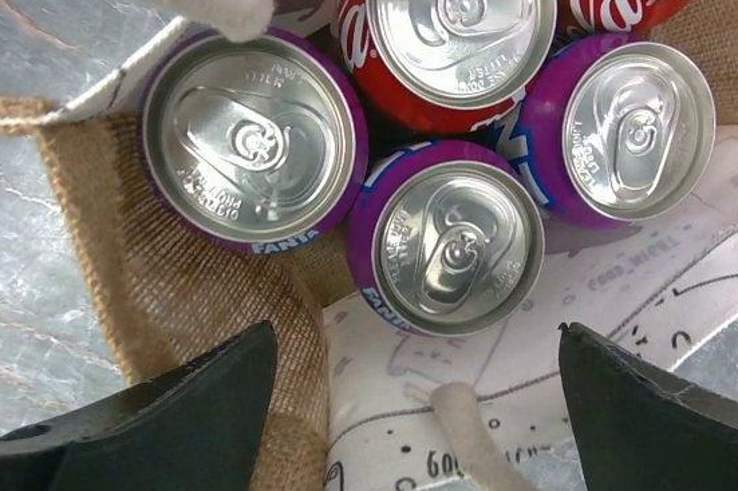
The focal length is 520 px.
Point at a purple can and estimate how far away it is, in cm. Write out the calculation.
Location: (607, 141)
Edge pixels: (547, 211), (681, 54)
Size in the image = √((681 − 547)² + (211 − 54)²) = 206 px
Actual size ≈ 6.1 cm
Distance from the camera = focal length × actual size / size in the image = 520 × 6.1 / 206 = 15.4 cm
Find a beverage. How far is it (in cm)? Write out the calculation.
Location: (253, 141)
Edge pixels: (141, 146), (366, 137)
Size in the image = √((366 − 141)² + (146 − 137)²) = 225 px
Actual size ≈ 5.9 cm
Distance from the camera = focal length × actual size / size in the image = 520 × 5.9 / 225 = 13.6 cm
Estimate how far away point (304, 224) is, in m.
0.15
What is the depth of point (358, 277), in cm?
16.1
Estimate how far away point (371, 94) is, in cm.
15.2
